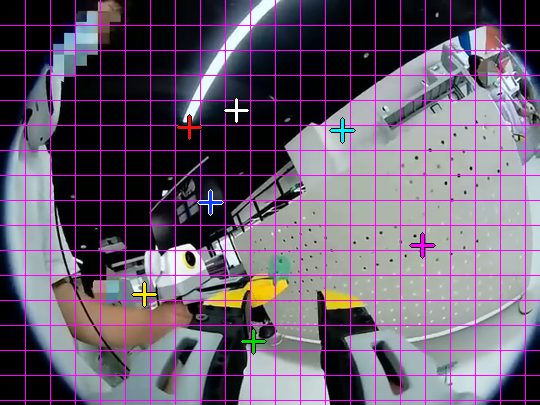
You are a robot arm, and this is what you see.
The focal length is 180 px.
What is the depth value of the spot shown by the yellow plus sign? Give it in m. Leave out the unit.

3.80

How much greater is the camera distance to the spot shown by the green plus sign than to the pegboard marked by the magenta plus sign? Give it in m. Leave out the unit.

0.31

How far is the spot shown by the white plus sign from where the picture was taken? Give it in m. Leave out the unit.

2.19

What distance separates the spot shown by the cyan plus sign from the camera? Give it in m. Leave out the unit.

2.62

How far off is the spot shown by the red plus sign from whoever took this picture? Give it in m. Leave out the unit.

2.08

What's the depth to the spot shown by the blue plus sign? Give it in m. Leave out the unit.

0.72

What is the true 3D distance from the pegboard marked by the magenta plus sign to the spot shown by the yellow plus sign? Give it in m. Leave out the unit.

6.21

